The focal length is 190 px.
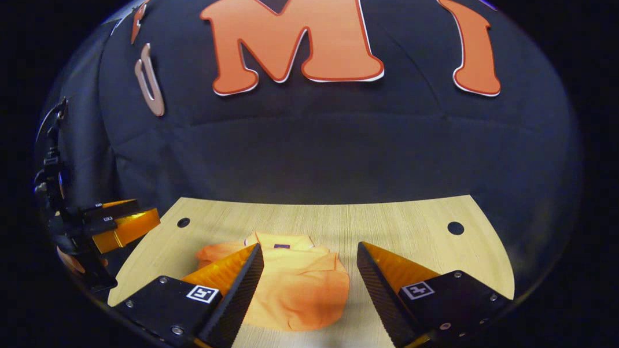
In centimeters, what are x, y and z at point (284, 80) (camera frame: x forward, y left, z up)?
(32.1, 4.8, 20.8)

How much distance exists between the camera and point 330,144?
409mm

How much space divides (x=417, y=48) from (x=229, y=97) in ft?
1.359

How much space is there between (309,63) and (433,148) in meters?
0.339

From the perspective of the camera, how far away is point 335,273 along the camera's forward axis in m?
0.316

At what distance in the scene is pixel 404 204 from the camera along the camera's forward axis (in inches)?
19.15

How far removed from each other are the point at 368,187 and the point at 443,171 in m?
0.212

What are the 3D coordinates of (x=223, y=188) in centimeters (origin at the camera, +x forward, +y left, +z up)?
(56.3, 28.4, -5.6)

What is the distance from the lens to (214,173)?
0.528m

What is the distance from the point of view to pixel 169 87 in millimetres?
350

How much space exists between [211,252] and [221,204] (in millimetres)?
235

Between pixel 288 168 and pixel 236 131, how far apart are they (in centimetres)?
17.0

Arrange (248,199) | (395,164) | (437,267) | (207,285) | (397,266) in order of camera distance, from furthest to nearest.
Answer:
(248,199) → (395,164) → (437,267) → (397,266) → (207,285)

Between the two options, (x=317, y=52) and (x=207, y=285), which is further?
(x=317, y=52)

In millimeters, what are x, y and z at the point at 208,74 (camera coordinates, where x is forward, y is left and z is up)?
(324, 232, 261)

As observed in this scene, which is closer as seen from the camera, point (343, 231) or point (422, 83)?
point (422, 83)

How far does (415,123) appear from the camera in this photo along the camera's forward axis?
33.0 centimetres

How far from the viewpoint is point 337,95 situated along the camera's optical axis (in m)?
0.327

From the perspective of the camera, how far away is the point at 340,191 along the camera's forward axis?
49.6 centimetres

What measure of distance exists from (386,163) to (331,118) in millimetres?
179

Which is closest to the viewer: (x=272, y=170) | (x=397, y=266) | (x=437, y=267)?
(x=397, y=266)

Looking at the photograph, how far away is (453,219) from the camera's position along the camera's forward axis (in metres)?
0.385

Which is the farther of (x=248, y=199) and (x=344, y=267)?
(x=248, y=199)
